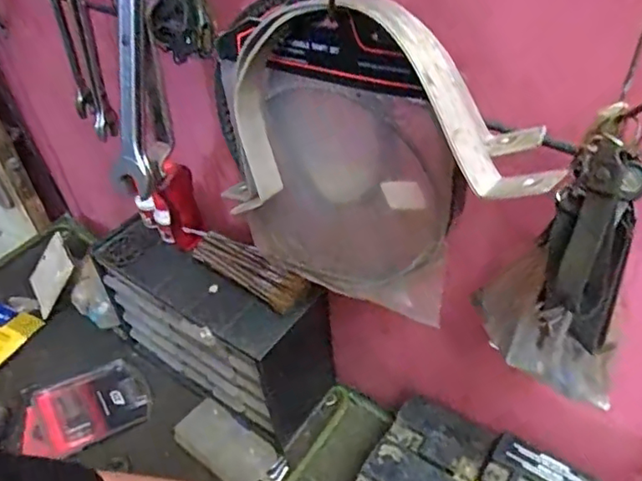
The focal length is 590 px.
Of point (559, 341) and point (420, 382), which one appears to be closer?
point (559, 341)

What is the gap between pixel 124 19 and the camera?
0.491 m

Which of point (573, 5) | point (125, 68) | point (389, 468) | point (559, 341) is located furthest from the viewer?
point (389, 468)

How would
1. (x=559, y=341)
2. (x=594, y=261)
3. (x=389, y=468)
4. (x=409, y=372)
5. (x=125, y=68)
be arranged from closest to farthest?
(x=594, y=261) < (x=559, y=341) < (x=125, y=68) < (x=389, y=468) < (x=409, y=372)

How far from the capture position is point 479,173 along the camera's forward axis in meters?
0.358

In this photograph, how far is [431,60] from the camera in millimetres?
351

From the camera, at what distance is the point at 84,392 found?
0.843m

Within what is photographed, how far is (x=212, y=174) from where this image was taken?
2.542ft

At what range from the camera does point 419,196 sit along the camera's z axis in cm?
45.4

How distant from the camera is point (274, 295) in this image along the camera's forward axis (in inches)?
26.37

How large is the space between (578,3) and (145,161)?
38.7cm

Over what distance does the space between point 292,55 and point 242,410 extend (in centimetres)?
49.3

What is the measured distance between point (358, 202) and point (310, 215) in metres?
0.063

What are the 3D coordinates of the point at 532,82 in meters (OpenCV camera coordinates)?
(0.156, -0.117, 0.424)

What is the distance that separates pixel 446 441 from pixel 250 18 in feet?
1.627

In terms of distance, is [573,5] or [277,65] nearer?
[573,5]

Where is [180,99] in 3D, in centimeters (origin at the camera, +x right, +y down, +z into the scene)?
(-14.8, -14.9, 62.1)

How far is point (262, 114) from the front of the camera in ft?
1.538

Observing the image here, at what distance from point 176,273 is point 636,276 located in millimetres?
509

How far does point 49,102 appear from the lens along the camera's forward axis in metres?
0.958

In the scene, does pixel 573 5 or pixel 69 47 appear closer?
pixel 573 5

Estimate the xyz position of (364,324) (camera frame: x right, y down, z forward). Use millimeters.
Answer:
(56, 108, 762)

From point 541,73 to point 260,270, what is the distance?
14.98 inches
